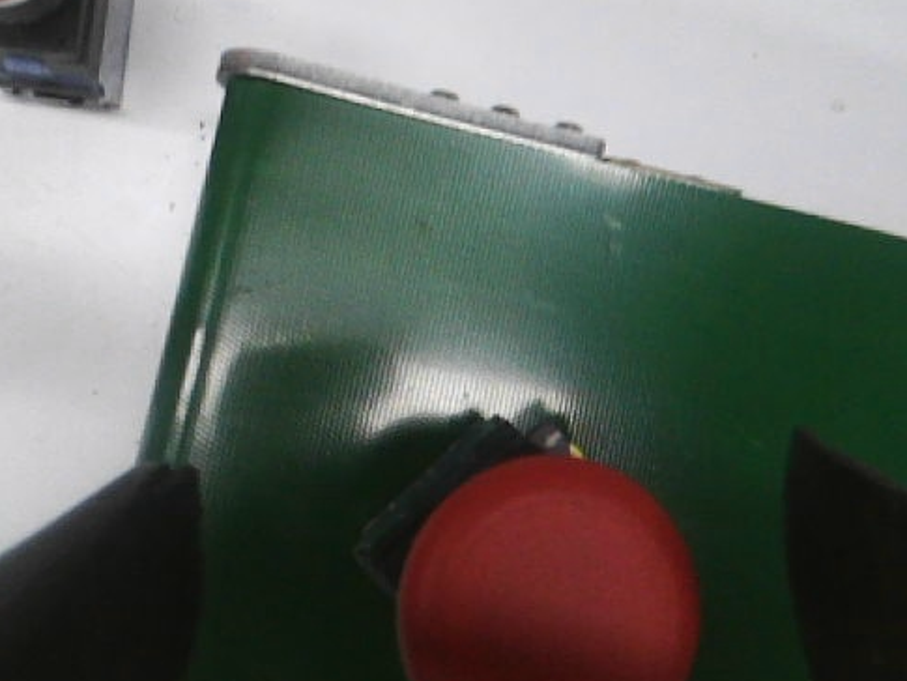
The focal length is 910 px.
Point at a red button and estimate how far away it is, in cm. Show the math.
Pixel: (550, 607)
Endpoints: (399, 615), (698, 615)
Size in pixels = 698 − 399 = 299 px
Actual size ≈ 3.8 cm
Depth = focal length × actual size ÷ size in pixels = 910 × 3.8 ÷ 299 = 11.6 cm
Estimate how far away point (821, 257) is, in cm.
20.3
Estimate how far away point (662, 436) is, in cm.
19.5
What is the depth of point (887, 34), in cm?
28.9
